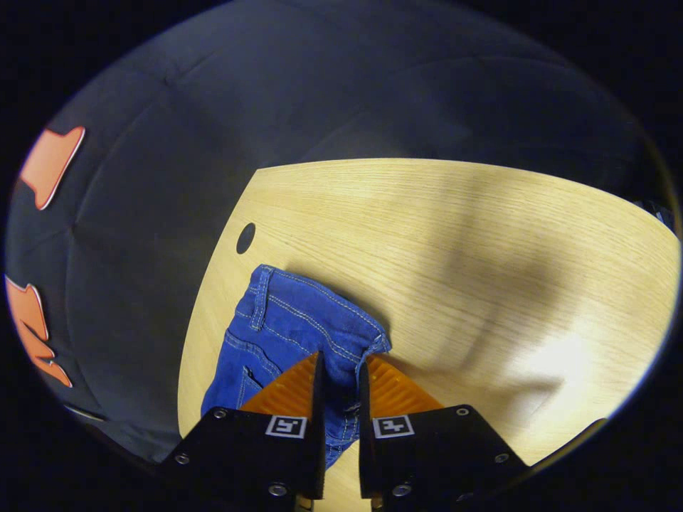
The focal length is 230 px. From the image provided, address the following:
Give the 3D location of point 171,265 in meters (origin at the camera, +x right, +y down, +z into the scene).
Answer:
(-0.333, 0.019, 0.358)

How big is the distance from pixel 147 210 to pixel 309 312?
36.7 cm

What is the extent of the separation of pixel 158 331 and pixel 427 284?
546 mm

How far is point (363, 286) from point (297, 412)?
105mm

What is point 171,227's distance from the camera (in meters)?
0.33

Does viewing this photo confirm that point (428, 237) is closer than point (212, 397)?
Yes

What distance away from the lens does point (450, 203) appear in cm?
13.5

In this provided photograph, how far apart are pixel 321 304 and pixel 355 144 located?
15.74 inches

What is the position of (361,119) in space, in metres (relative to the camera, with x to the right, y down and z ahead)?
(0.038, -0.296, 0.360)

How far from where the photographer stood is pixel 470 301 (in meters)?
0.11

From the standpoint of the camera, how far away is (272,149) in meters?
0.41

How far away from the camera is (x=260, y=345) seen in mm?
170

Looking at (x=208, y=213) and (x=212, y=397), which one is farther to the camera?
(x=208, y=213)

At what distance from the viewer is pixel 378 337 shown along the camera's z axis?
128 mm

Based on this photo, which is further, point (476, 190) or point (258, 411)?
point (476, 190)

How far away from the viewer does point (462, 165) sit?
13.6 cm

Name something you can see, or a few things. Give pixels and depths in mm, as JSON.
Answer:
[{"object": "waistband", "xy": [305, 301], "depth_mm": 160}]

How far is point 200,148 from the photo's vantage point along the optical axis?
0.31 metres
